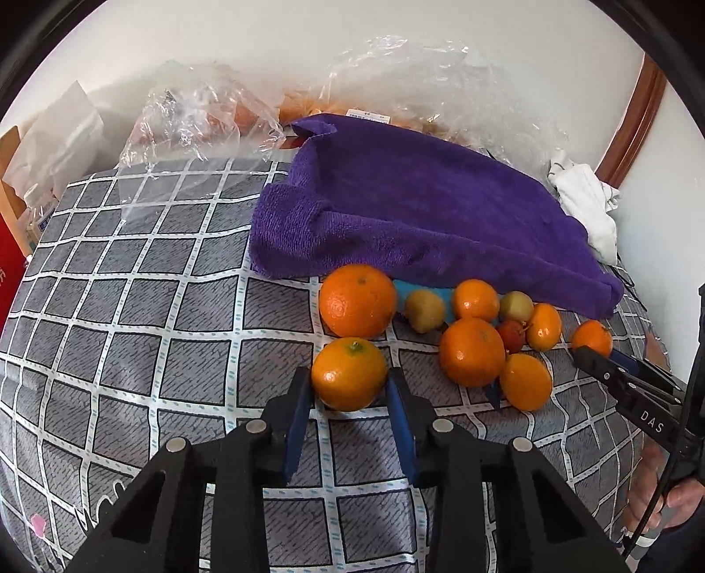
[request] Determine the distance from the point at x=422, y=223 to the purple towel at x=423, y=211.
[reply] 19 millimetres
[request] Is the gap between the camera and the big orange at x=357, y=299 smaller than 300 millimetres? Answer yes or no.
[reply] yes
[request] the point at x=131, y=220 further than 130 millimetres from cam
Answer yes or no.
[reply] yes
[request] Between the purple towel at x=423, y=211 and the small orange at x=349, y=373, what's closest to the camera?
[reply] the small orange
